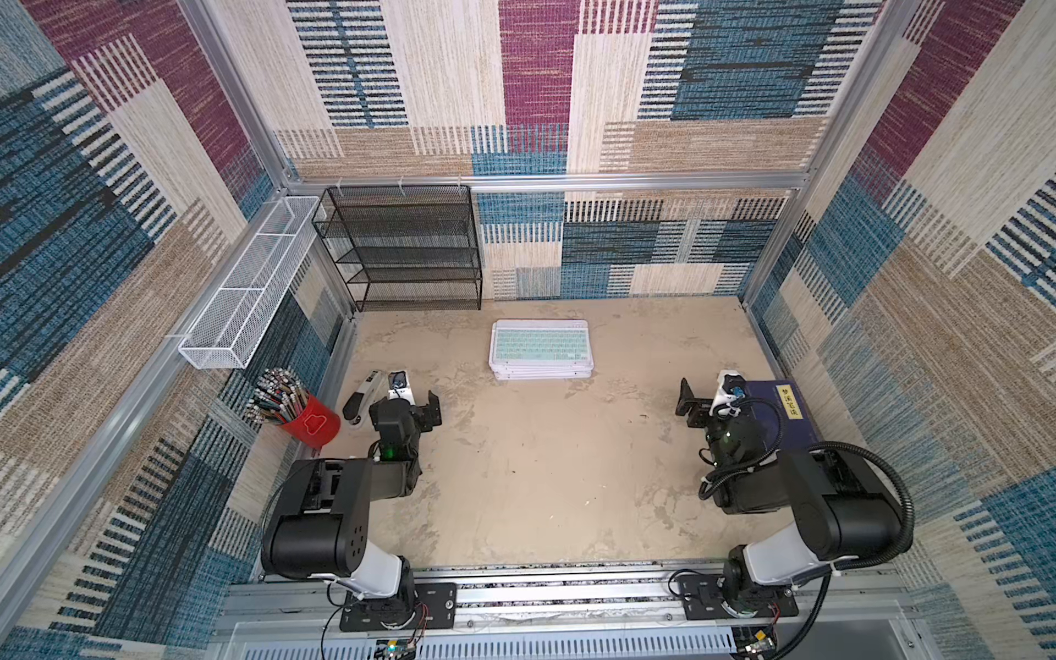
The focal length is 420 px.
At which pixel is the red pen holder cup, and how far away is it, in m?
(317, 425), 0.898 m
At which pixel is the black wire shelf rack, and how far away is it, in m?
(394, 247), 1.120 m
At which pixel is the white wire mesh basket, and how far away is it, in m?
(234, 321), 0.733 m
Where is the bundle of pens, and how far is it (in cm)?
(280, 396), 83.3 cm
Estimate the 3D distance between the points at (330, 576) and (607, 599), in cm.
52.5
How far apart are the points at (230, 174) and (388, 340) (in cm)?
50.6
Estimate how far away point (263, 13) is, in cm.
71.5
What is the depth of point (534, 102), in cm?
83.7
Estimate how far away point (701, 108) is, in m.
0.85
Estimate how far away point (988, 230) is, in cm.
59.9
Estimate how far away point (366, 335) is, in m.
1.17
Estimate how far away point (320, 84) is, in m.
0.80
